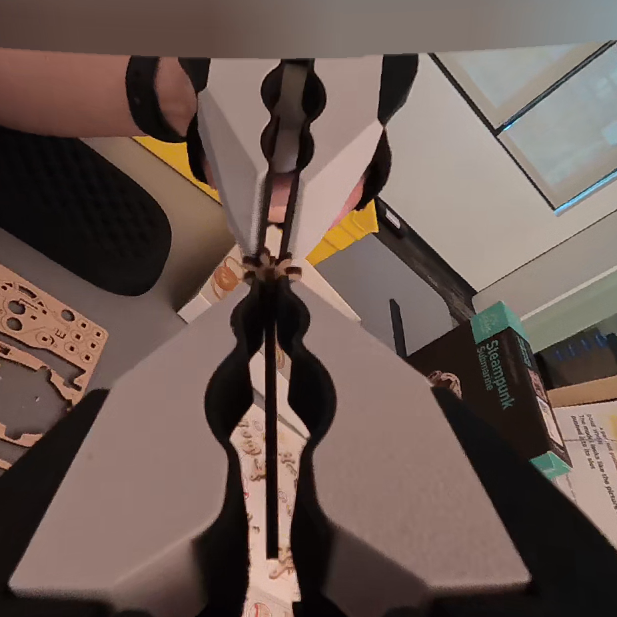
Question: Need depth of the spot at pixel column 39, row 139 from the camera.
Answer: I'd say 0.424 metres.

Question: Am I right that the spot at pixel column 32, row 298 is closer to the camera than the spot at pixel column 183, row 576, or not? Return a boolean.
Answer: false

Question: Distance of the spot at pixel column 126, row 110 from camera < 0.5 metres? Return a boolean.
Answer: true

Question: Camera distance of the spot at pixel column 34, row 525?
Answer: 0.068 metres or so.

